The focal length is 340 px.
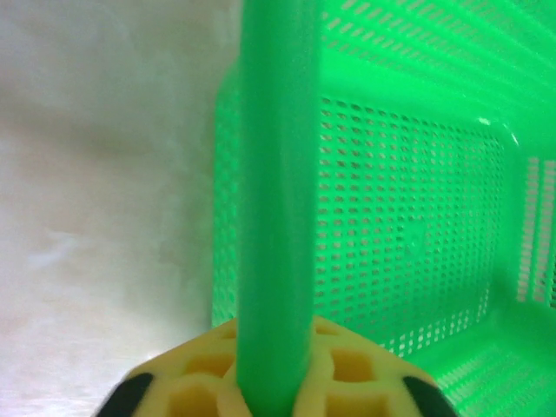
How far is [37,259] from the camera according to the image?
0.123 meters

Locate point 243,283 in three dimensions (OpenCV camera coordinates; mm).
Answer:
(-5, 12, 59)

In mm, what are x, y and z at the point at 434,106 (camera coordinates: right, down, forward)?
(110, -71, 229)

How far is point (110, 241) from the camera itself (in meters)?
0.136

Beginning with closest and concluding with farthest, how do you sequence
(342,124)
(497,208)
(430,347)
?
(342,124)
(430,347)
(497,208)

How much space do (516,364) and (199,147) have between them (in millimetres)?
290

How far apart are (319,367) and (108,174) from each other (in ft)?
0.354

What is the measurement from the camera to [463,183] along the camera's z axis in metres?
0.265

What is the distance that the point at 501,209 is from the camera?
0.979 ft

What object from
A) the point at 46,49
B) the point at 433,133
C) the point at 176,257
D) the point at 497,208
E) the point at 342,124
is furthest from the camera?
the point at 497,208

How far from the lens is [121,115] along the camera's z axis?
0.431 ft

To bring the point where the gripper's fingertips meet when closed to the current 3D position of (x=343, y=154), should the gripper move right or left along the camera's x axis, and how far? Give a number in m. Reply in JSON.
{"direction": "right", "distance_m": 0.040}

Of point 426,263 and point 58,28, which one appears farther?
point 426,263

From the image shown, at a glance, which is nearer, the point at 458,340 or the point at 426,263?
the point at 426,263

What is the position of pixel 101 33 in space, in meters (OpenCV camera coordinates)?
(-0.062, -0.065, 0.123)

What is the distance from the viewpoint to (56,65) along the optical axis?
117mm

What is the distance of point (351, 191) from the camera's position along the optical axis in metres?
0.200

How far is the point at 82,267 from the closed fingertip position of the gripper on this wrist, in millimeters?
84

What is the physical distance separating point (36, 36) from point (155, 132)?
1.92 inches

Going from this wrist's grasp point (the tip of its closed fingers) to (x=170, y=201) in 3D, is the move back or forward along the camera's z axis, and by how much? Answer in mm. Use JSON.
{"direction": "forward", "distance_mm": 54}

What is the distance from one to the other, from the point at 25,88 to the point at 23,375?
104 mm

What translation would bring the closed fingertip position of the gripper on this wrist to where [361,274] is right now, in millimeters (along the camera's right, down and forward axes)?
(55, 5, 119)

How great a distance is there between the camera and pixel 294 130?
0.183ft

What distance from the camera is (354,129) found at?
0.648 feet

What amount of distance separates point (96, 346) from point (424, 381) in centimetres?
12.9

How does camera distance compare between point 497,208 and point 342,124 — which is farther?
point 497,208
